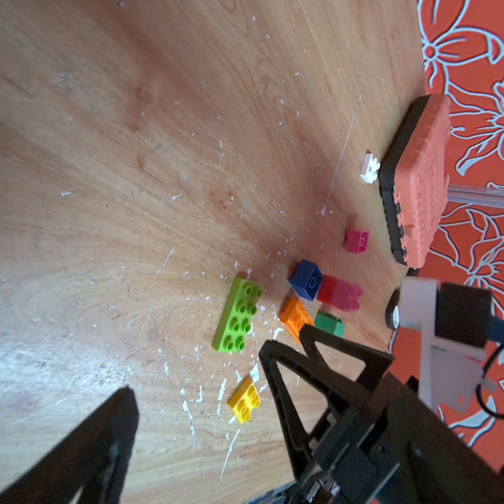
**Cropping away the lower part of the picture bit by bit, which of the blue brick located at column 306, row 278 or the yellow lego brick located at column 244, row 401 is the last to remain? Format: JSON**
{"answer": "the blue brick"}

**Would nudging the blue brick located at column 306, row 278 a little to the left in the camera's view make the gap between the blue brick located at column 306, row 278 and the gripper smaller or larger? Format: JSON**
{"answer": "smaller"}

